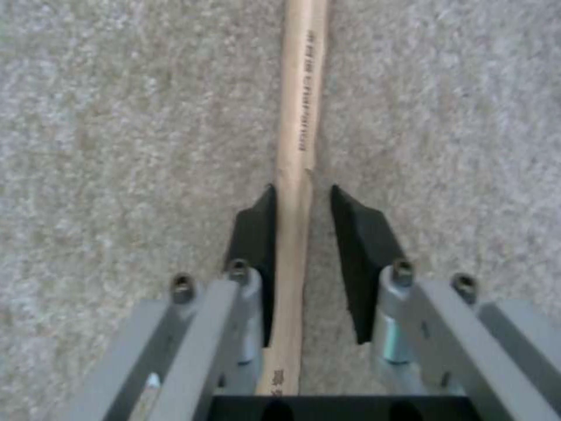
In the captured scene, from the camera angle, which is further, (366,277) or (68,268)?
(68,268)

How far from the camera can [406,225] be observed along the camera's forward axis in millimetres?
133

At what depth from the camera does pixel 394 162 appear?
0.131 metres

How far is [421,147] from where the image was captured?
13.0 cm

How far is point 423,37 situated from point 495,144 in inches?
1.91

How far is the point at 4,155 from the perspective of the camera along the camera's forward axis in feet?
0.490

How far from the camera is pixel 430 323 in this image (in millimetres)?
68

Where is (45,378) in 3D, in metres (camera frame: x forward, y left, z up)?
(0.156, 0.131, -0.071)

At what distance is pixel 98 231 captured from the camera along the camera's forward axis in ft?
0.483

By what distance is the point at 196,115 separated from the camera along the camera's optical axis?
13.8 centimetres

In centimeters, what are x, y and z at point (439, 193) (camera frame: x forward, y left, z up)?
(13.1, -7.3, 0.5)

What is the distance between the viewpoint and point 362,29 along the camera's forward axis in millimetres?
129

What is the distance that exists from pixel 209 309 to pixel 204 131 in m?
0.087

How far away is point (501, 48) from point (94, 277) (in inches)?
8.40

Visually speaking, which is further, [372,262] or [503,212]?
[503,212]

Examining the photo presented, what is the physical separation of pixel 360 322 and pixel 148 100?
0.406 ft

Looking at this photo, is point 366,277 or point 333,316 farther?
point 333,316

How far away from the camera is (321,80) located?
0.432 feet

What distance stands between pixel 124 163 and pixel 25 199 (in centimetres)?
6.0

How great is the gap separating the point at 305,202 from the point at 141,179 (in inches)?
3.31

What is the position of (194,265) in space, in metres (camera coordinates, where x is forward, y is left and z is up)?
(0.143, 0.044, -0.022)
